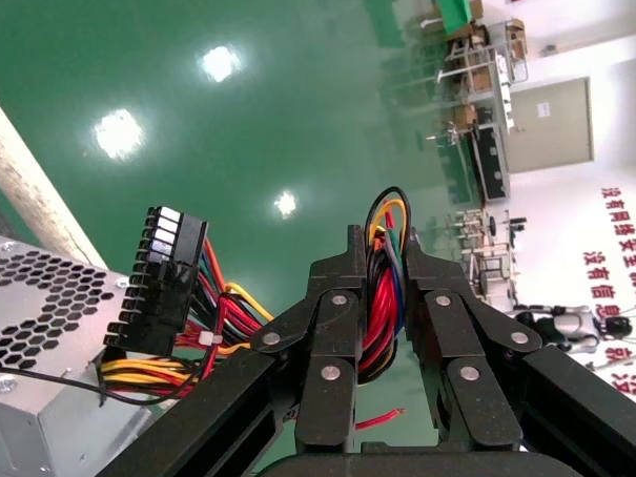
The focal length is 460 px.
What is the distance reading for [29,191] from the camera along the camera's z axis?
32.2 centimetres

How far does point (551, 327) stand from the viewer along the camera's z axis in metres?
4.043

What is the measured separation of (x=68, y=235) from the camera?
1.130 feet

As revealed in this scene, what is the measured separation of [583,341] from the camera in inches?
150.82

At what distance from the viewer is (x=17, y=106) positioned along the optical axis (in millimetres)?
1178
